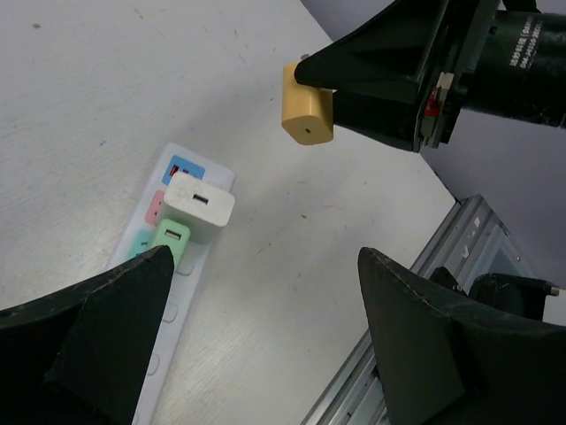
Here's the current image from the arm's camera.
### Planning a pinch grasp on the bigger white plug seen at x=195, y=204: how wide is it? Use a full sentence.
The physical width of the bigger white plug seen at x=195, y=204 comes out to 0.053 m.

### Out of the yellow plug seen at x=307, y=119 and the white power strip, which is closer in? Use a full sentence.
Checking the yellow plug seen at x=307, y=119 against the white power strip, the one with less depth is the yellow plug.

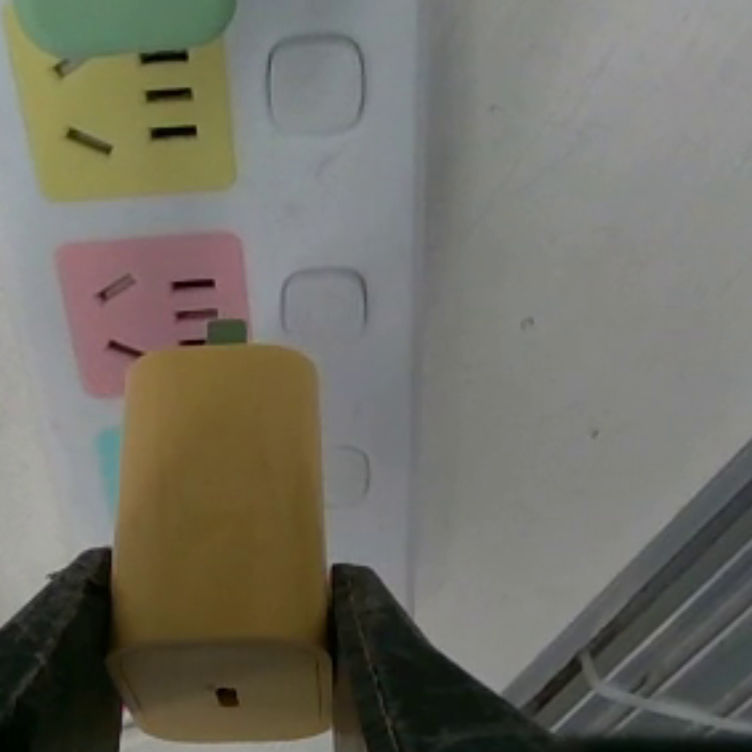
### Planning a pinch grasp on the yellow plug seen at x=221, y=588: how wide is it? Use a full sentence.
The physical width of the yellow plug seen at x=221, y=588 comes out to 0.026 m.

### Out of the white power strip and the yellow plug seen at x=221, y=588, which is closer in? Use a full sentence.
Checking the white power strip against the yellow plug seen at x=221, y=588, the one with less depth is the yellow plug.

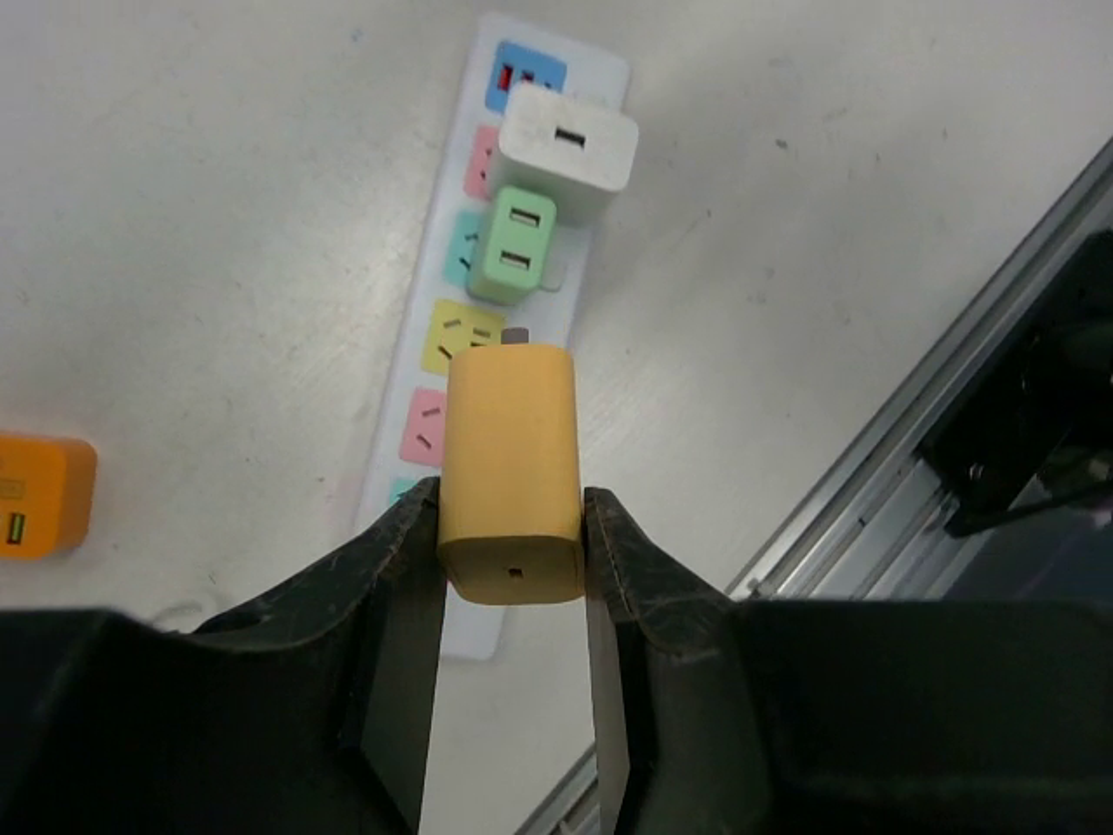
### Out of the yellow plug seen at x=508, y=540 and the bigger white plug seen at x=566, y=148, which is closer in? Use a full sentence.
Checking the yellow plug seen at x=508, y=540 against the bigger white plug seen at x=566, y=148, the one with less depth is the yellow plug.

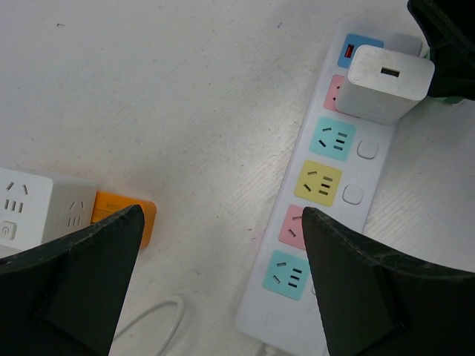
### Out of the power strip seen at x=340, y=152 and the white cube adapter seen at x=45, y=207, which is closer in? Use a full sentence.
Checking the power strip seen at x=340, y=152 against the white cube adapter seen at x=45, y=207, the one with less depth is the white cube adapter.

